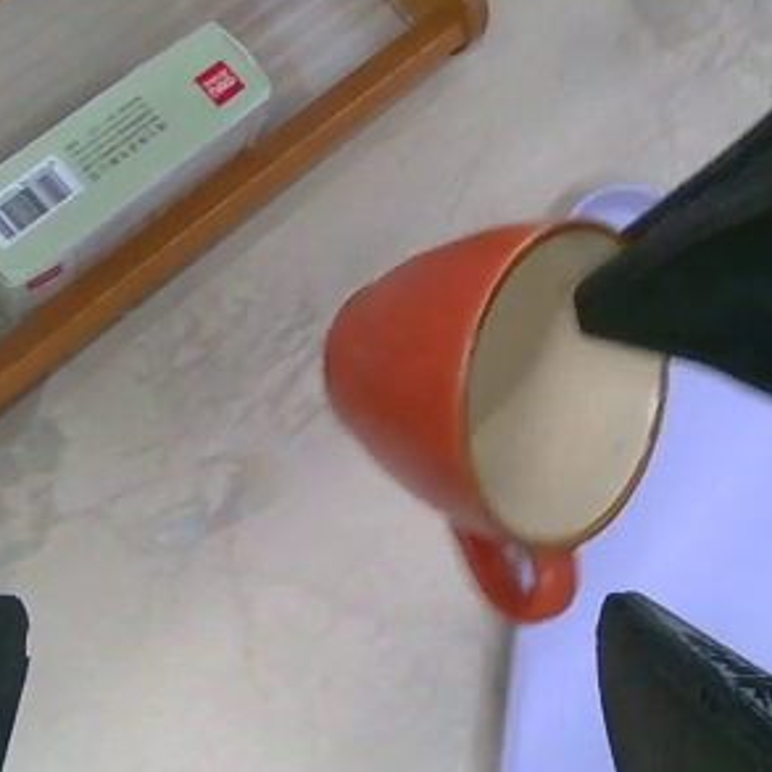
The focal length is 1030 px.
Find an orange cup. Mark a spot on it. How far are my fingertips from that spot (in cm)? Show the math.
Where the fingertips would meet: at (309, 616), depth ≈ 14.8 cm
Orange cup: at (515, 420), depth ≈ 21.3 cm
Forward = object depth − fingertip depth = 21.3 − 14.8 = 6.5 cm
Right of the fingertips ≈ 3.9 cm
Down from the fingertips ≈ -3.0 cm
Total distance = √(forward² + right² + down²) = √(6.5² + 3.9² + (-3.0)²) = 8.2 cm
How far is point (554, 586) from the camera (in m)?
0.210
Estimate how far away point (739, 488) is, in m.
0.424
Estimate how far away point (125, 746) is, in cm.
34.9
